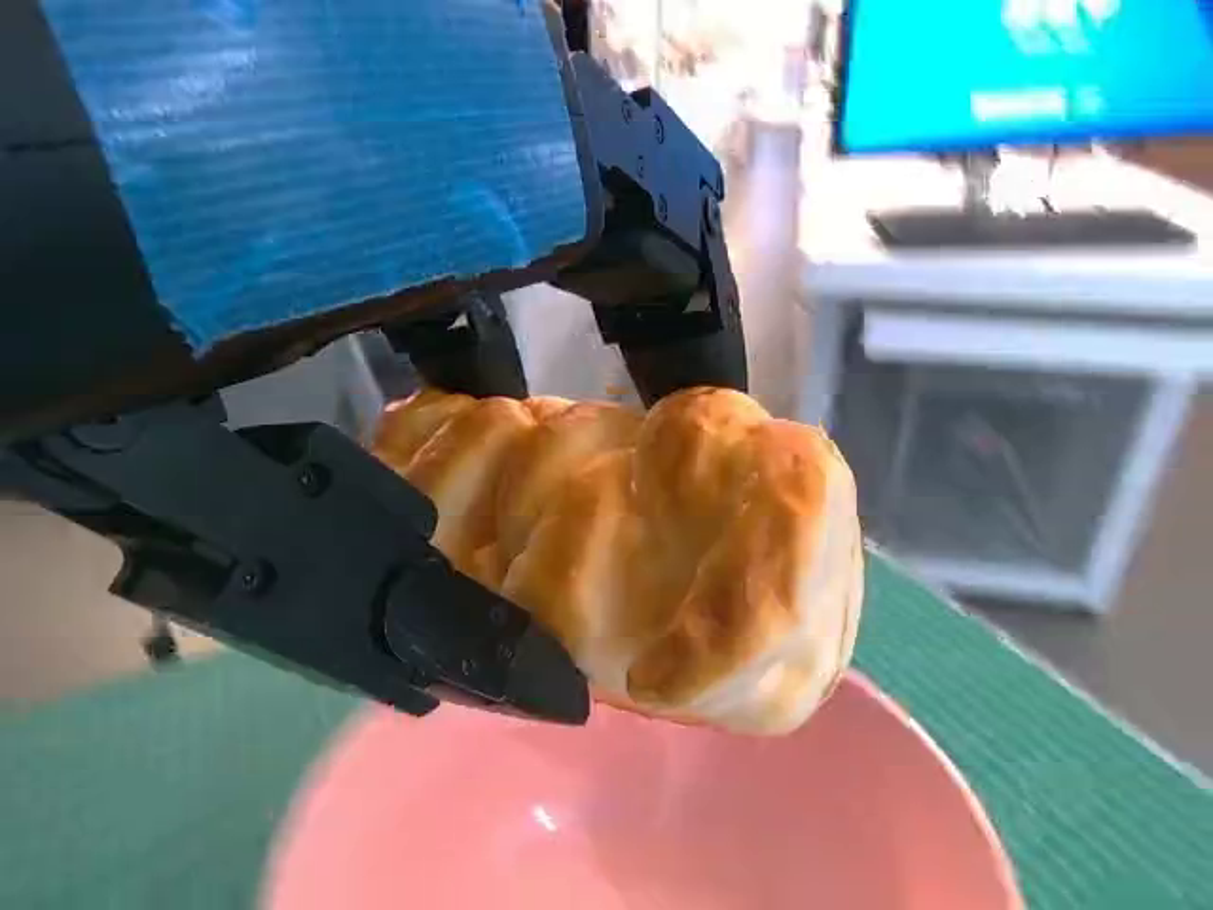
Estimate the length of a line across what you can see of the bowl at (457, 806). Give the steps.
True size ~ 19.3 cm
Opposite edges: (300, 791), (969, 791)
Size in pixels = 969 - 300 = 669 px
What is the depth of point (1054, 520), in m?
1.207
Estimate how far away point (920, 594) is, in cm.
45.0
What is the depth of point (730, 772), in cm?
27.3
